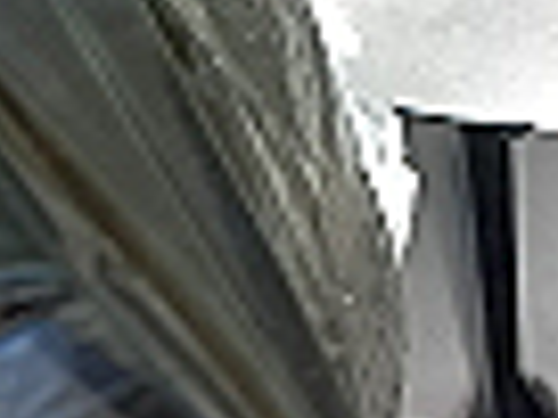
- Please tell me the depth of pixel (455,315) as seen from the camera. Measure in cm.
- Approx. 57.1 cm
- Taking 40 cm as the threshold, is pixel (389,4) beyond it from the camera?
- Yep
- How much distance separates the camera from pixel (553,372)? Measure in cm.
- Approx. 54.8 cm
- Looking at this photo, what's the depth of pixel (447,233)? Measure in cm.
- Approx. 58.5 cm
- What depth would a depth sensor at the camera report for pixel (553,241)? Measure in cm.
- Approx. 57.0 cm
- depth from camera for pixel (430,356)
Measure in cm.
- Approx. 56.4 cm
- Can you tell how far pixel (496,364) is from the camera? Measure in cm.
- Approx. 56.1 cm
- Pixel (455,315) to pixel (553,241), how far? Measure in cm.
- Approx. 9.1 cm
